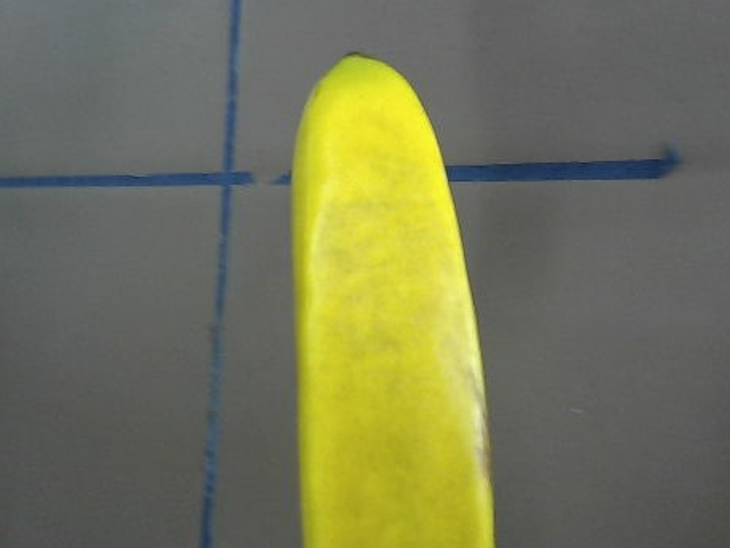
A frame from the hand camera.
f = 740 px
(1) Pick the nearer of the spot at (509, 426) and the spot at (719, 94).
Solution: spot at (719, 94)
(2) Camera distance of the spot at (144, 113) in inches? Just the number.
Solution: 24.0
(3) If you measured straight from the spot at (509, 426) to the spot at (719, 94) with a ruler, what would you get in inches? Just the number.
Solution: 8.2
